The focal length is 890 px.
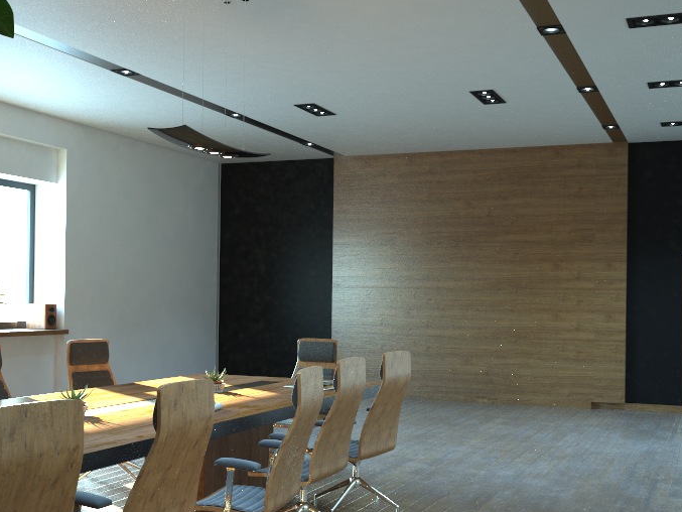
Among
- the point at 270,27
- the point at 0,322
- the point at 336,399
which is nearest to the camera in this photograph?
the point at 336,399

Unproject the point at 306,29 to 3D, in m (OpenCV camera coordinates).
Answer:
(-0.28, -1.87, 7.52)

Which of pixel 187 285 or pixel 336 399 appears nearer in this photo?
pixel 336 399

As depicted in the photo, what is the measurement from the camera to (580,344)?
1239cm

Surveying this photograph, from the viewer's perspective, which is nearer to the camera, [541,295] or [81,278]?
[81,278]

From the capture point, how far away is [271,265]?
14.5m

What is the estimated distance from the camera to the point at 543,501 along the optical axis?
6.50 meters

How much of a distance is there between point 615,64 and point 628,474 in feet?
12.3

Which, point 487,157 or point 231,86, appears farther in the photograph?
point 487,157

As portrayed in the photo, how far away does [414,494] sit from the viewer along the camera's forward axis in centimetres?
671

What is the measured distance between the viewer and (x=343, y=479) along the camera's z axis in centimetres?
727

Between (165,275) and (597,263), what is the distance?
6329mm

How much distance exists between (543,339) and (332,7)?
709 cm

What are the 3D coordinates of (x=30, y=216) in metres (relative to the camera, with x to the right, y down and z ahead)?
(-3.99, -0.51, 11.63)

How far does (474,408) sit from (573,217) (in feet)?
9.95

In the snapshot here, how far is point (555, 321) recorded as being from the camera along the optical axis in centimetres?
1255

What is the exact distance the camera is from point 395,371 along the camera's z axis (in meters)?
6.12

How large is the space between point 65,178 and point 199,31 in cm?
462

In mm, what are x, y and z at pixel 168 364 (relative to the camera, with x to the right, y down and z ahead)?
(-2610, 1646, 13551)

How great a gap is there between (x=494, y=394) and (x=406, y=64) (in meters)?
5.99

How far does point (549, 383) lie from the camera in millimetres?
12536

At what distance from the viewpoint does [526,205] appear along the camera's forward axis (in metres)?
12.8

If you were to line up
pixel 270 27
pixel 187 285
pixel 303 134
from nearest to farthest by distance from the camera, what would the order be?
pixel 270 27 → pixel 303 134 → pixel 187 285
